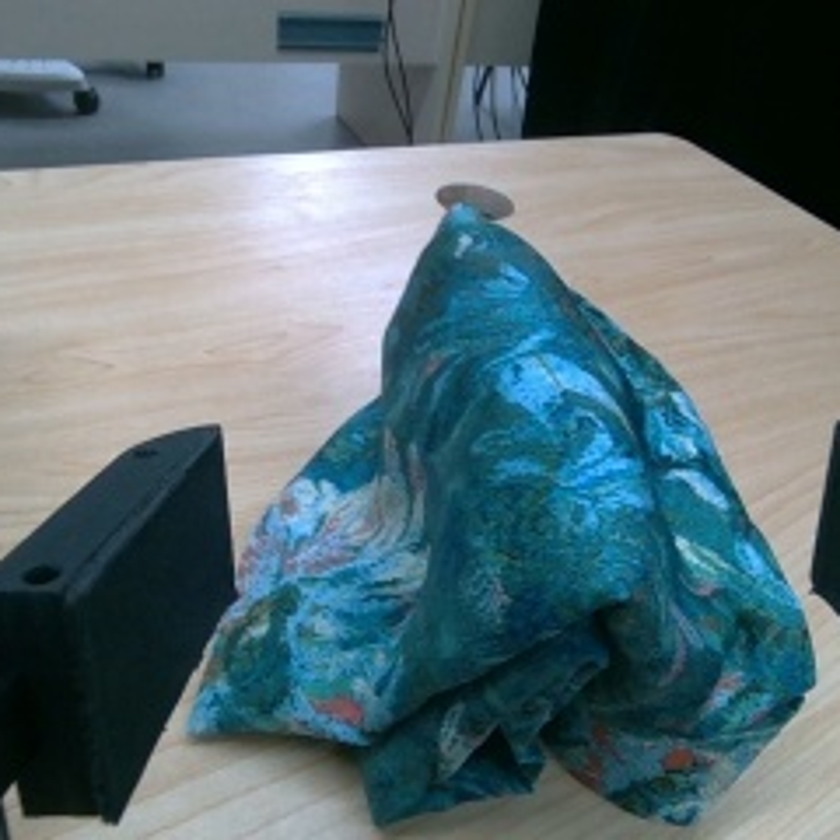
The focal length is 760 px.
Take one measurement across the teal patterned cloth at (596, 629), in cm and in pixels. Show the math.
Actual span ≈ 14.8 cm
Endpoints: (314, 459), (772, 736)
Span in pixels = √((772 - 314)² + (736 - 459)²) = 535 px
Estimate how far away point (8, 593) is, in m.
0.062
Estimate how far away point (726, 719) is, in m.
0.170
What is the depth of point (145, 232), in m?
0.378
